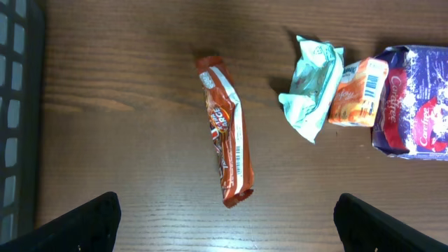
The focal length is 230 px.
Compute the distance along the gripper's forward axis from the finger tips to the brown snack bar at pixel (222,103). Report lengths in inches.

Around 6.7 inches.

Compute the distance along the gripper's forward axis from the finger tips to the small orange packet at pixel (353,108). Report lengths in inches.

Around 6.4 inches.

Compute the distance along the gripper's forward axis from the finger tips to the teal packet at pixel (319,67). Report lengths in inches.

Around 7.5 inches.

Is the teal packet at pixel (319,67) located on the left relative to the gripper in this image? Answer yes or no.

No.

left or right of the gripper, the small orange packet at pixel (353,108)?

Right.

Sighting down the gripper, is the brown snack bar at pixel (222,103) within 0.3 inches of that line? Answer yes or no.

No.

